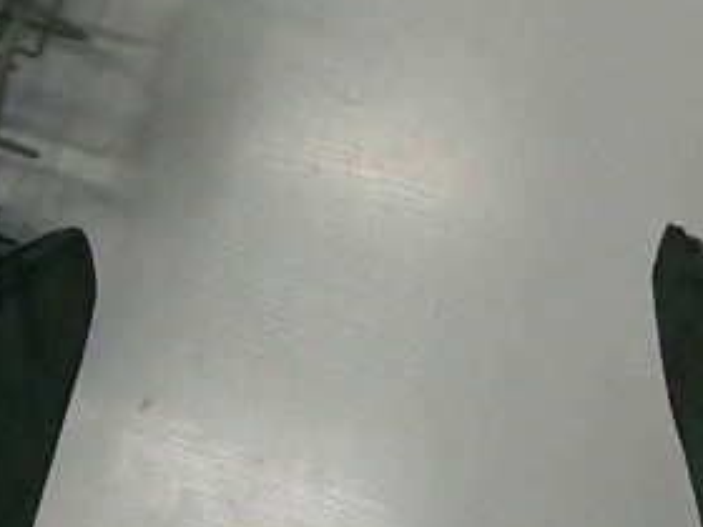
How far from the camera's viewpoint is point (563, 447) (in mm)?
435

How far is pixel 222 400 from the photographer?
0.480 metres

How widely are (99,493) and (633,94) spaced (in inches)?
12.38

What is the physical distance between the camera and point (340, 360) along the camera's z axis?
18.36 inches

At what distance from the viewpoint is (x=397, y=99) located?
47.1 cm

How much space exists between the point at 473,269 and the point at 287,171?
103 mm

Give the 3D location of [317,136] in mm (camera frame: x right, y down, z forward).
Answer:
(-16, -62, 480)

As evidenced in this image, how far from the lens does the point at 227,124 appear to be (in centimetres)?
49.4

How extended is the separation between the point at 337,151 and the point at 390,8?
2.98 inches

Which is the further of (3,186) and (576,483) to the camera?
(3,186)

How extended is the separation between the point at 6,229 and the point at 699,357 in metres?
0.455

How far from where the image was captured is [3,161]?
0.528m

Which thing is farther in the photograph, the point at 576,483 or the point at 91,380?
the point at 91,380

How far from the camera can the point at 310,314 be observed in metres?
0.472

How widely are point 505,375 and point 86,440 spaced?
0.206m

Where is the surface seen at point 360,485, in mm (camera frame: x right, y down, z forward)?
(4, 98, 458)

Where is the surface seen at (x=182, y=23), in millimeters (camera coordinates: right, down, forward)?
(-88, -125, 507)

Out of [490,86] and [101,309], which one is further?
[101,309]

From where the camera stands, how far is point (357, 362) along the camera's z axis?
464 millimetres

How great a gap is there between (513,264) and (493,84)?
0.086 m

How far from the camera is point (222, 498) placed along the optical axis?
18.73 inches
